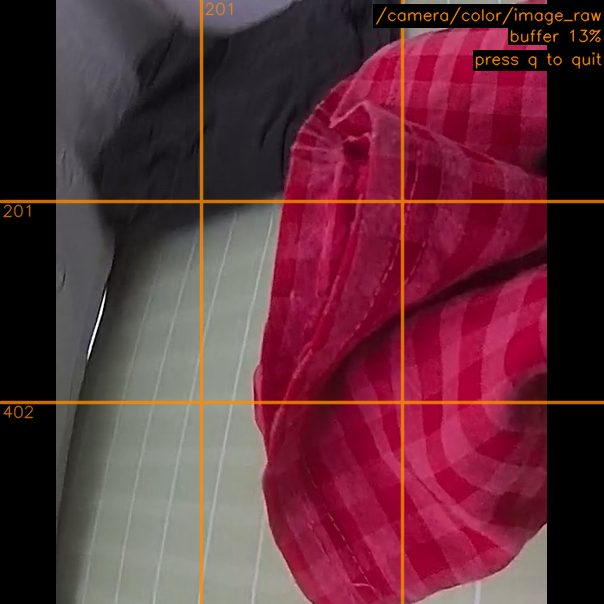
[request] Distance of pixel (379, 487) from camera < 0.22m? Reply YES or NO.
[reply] YES
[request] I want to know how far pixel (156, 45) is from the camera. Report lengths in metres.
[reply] 0.607m
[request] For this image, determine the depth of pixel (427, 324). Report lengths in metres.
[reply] 0.121m
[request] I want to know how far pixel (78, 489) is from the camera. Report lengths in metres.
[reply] 0.504m
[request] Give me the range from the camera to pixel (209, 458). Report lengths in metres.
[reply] 0.411m
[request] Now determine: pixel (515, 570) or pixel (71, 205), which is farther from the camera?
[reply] pixel (71, 205)
